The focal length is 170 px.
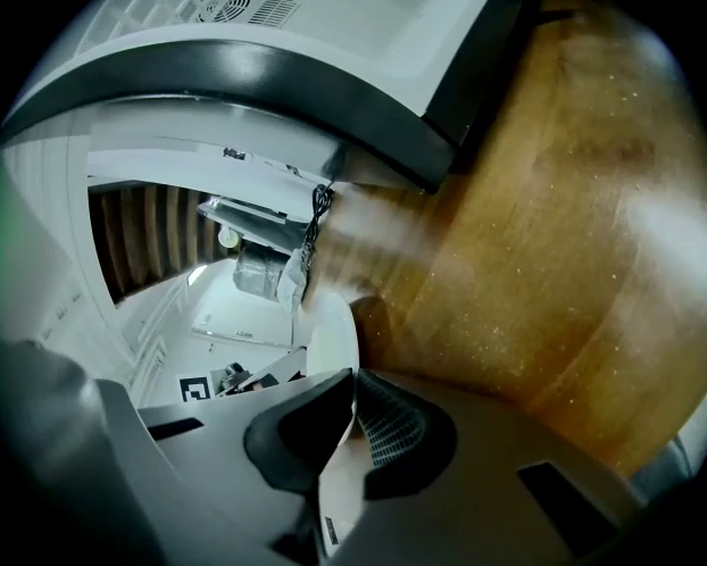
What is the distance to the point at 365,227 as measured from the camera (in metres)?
0.187

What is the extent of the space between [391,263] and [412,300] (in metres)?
0.038

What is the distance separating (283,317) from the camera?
4.042 m

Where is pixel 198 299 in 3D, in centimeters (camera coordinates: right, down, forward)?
(-368.2, 38.4, 325.4)

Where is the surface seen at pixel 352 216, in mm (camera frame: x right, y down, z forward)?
(-1, -96, 239)

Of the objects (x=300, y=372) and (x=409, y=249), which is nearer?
(x=409, y=249)

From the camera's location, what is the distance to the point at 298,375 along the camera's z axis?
206 millimetres

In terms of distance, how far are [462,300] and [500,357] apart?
0.028 metres

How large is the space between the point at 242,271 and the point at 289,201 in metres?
1.543

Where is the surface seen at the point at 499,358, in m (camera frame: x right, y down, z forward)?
(0.052, 0.027, 0.047)

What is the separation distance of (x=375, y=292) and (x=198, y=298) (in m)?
4.884

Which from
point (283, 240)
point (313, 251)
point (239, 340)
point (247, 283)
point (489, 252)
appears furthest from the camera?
point (239, 340)

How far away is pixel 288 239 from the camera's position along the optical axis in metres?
1.216

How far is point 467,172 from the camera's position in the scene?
2.89 inches

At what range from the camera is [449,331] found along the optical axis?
7.0cm

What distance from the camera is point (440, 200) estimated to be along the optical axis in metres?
0.091

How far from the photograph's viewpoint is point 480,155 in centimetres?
6.6

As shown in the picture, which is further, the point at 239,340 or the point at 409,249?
the point at 239,340

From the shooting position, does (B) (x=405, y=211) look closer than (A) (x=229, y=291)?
Yes

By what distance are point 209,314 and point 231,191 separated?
3583 mm

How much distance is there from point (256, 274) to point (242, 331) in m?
1.971

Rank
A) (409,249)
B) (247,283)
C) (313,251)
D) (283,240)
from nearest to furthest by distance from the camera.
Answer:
(409,249) < (313,251) < (283,240) < (247,283)

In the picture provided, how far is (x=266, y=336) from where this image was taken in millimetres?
3464
